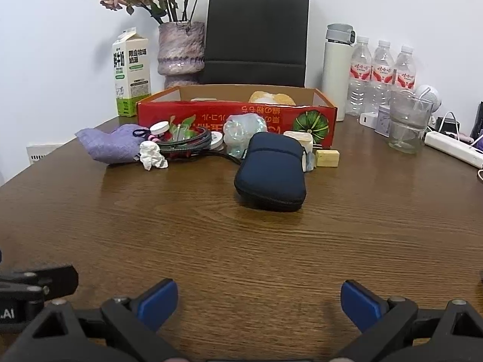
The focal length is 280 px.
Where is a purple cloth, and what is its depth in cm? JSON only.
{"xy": [110, 145], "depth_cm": 33.6}
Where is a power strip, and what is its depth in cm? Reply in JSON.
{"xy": [453, 148], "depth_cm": 48.1}
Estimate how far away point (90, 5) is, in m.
0.626
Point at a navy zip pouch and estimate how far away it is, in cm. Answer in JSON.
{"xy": [272, 171], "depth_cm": 28.0}
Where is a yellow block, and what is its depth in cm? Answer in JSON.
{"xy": [326, 158], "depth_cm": 37.0}
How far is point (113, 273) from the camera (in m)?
0.196
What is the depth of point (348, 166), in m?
0.386
